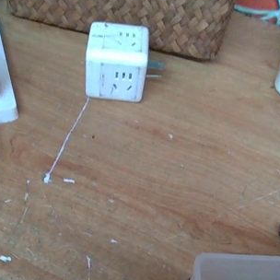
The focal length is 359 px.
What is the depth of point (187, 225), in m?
0.30
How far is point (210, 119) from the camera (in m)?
0.37
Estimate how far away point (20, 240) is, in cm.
27.8
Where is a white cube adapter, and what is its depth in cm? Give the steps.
Position in the image: (117, 59)
Endpoints: (112, 100), (121, 24)
Span in pixels = sqrt((121 - 112)^2 + (100 - 24)^2) = 77 px
Real span: about 7.3 cm
Distance from the camera = focal length * real span / span in pixels = 359 * 7.3 / 77 = 34.0 cm
